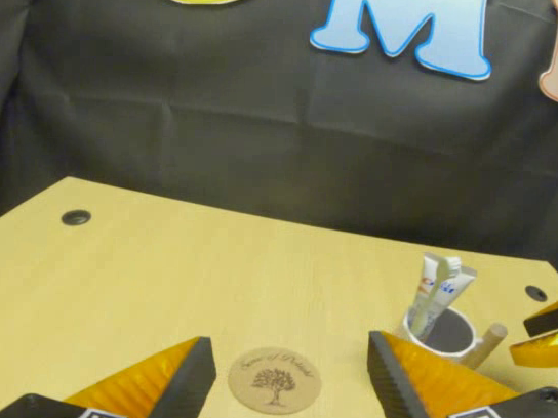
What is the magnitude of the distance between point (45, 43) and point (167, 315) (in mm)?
1003

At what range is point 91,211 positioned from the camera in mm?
542

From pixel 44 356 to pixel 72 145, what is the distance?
2.478 ft

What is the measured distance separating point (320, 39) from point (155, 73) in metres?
0.418

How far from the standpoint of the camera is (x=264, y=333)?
0.359m

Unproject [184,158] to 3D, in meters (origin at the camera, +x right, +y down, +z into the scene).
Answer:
(-0.239, -0.143, 0.781)

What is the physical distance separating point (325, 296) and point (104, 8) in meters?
0.980

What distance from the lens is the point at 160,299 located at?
1.258 ft

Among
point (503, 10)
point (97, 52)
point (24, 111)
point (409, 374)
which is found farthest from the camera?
point (24, 111)

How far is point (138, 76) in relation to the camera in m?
0.719

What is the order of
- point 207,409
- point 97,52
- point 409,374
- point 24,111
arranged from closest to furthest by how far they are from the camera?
1. point 409,374
2. point 207,409
3. point 97,52
4. point 24,111

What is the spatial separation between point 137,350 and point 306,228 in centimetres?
39.1

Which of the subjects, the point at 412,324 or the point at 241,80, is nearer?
the point at 412,324

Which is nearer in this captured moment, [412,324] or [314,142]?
[412,324]

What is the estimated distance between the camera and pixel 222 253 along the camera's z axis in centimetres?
49.7

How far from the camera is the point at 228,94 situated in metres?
0.719

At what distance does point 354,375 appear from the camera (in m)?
0.310

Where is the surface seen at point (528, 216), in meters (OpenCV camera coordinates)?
(0.670, 0.029, 0.687)

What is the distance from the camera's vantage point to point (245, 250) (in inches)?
20.33

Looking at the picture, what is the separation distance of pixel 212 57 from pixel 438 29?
1.760ft

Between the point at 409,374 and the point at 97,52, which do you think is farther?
the point at 97,52

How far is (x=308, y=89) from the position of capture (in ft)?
2.255

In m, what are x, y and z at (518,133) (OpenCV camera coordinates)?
(0.585, -0.207, 0.617)
